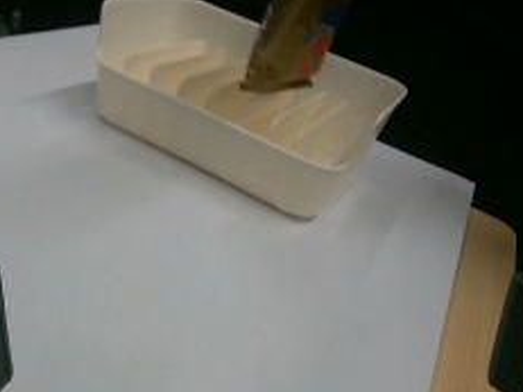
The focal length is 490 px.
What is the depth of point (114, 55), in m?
0.41
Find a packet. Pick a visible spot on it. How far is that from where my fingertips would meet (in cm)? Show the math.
Where the fingertips would meet: pixel (248, 298), depth ≈ 11.2 cm
Packet: pixel (275, 57), depth ≈ 34.1 cm
Ahead = object depth - fingertip depth = 34.1 - 11.2 = 22.9 cm
Right of the fingertips ≈ 4.1 cm
Down from the fingertips ≈ -15.4 cm
Total distance = √(ahead² + right² + down²) = √(22.9² + 4.1² + (-15.4)²) = 27.9 cm
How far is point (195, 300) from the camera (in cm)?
27.6
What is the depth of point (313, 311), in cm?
29.6
